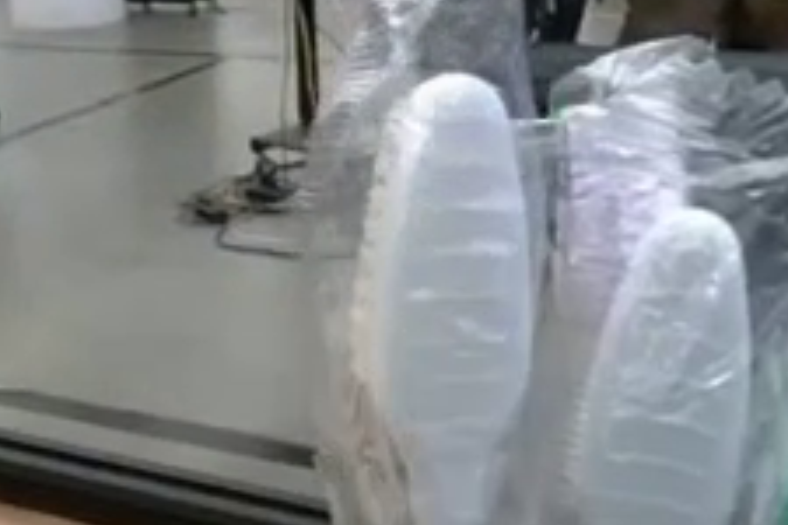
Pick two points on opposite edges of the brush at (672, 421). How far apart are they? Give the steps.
Actual size ≈ 1.4 cm
Edges: (575, 410), (742, 430)
Apparent size = √((742 - 575)² + (430 - 410)²) = 168 px
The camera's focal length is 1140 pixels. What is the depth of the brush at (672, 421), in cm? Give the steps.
Depth = focal length · actual size / apparent size = 1140 · 1.4 / 168 = 9.5 cm
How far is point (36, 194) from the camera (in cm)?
379.2
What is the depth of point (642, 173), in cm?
10.4
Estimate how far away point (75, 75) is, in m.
5.326
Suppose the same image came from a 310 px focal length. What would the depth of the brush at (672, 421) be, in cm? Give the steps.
Depth = focal length · actual size / apparent size = 310 · 1.4 / 168 = 2.6 cm
